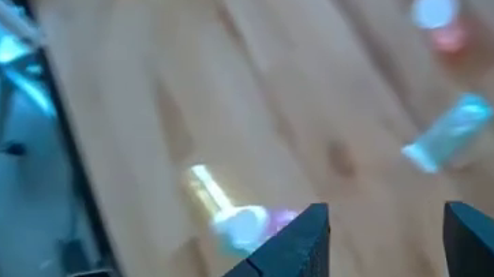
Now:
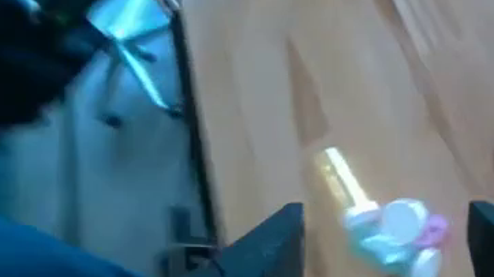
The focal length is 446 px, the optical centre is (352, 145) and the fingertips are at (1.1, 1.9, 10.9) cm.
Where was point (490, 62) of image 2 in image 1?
[319, 71]
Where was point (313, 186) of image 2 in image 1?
[190, 200]
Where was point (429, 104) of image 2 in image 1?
[274, 115]
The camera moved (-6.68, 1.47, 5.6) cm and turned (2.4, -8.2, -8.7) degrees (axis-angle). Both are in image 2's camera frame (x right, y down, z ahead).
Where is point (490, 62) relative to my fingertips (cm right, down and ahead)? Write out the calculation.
Match in image 1: (319, 71)
Lens distortion: small
Corrected for the turn = (319, 71) rotated by (-2.4, 8.2, 8.7) degrees = (393, 91)
Disparity in x = 393 - 490 = -97 px
Pixels from centre = 393 - 352 = 41 px
Depth = (focal length · move right - pixels from centre · move ahead) / disparity = (446 · (-6.68) - 41 · 5.6) / (-97) = (-2979.28 - 229.6) / (-97) = -3208.88 / (-97) = 33.1 cm
Right of the camera = (x - centre x) · depth / focal length = (490 - 352) · 33.1 / 446 = 10.2 cm
Down from the camera = (y - centre y) · depth / focal length = (62 - 145) · 33.1 / 446 = -6.2 cm
Offset = (right, down, depth) - fingertips = (10.2, -6.2, 33.1) - (1.1, 1.9, 10.9) = (9.1, -8.1, 22.2) cm
If I closed now, would that point be between the fingertips? no
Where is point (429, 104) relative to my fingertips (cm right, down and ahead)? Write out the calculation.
Match in image 1: (274, 115)
Lens distortion: small
Corrected for the turn = (274, 115) rotated by (-2.4, 8.2, 8.7) degrees = (342, 128)
Disparity in x = 342 - 429 = -87 px
Pixels from centre = 342 - 352 = -10 px
Depth = (focal length · move right - pixels from centre · move ahead) / disparity = (446 · (-6.68) - (-10) · 5.6) / (-87) = (-2979.28 - (-56)) / (-87) = -2923.28 / (-87) = 33.6 cm
Right of the camera = (x - centre x) · depth / focal length = (429 - 352) · 33.6 / 446 = 5.8 cm
Down from the camera = (y - centre y) · depth / focal length = (104 - 145) · 33.6 / 446 = -3.1 cm
Offset = (right, down, depth) - fingertips = (5.8, -3.1, 33.6) - (1.1, 1.9, 10.9) = (4.7, -5.0, 22.7) cm
If I closed now, would that point be between the fingertips? no
